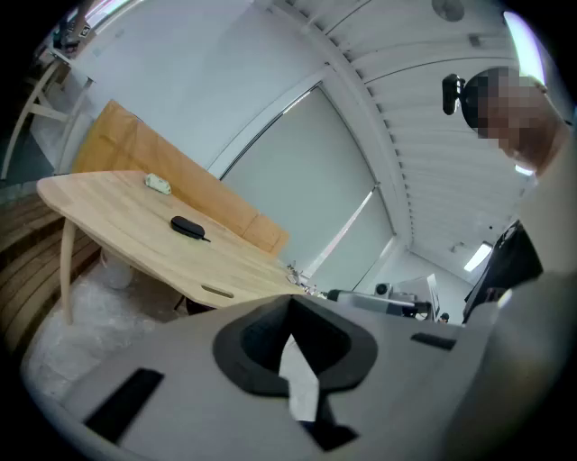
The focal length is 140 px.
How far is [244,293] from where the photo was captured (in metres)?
0.46

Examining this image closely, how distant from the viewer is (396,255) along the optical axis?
294.8 cm

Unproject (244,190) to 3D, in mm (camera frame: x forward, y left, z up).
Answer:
(1163, 392, 345)

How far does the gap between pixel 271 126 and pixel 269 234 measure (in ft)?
3.27

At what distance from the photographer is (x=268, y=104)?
852 millimetres

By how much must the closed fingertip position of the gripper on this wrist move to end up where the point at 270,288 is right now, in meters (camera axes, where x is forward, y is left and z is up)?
(0.529, 0.095, -0.245)

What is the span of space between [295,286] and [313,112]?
1692 mm

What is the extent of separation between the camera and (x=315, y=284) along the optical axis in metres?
2.11

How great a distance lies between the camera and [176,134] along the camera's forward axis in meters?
0.66

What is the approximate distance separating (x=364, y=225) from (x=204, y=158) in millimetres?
2413

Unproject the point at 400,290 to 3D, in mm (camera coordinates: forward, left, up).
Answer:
(143, -151, -83)

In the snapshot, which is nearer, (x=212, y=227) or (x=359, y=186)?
(x=212, y=227)

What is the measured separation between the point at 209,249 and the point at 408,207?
3.41 metres

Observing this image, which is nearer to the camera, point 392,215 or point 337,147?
point 337,147

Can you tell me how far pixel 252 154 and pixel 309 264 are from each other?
5.011ft

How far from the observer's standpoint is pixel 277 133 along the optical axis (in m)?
1.11

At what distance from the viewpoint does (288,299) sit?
98 mm

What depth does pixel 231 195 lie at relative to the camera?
947 millimetres

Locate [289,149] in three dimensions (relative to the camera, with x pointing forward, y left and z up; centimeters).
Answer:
(121.7, -1.3, 77.2)

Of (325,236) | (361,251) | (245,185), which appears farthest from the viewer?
(361,251)

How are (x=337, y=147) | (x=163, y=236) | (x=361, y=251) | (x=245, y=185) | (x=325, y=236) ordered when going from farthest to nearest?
1. (x=361, y=251)
2. (x=325, y=236)
3. (x=337, y=147)
4. (x=245, y=185)
5. (x=163, y=236)

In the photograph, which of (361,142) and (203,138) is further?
(361,142)

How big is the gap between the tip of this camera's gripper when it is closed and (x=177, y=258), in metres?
0.43

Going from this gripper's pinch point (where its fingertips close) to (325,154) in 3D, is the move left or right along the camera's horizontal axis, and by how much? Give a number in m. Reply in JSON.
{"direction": "right", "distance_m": 0.419}

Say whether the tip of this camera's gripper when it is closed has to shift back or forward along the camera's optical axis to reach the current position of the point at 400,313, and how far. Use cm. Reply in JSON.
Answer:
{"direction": "back", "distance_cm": 1.9}

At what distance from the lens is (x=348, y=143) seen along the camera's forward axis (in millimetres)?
1495

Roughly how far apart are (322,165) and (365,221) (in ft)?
4.42
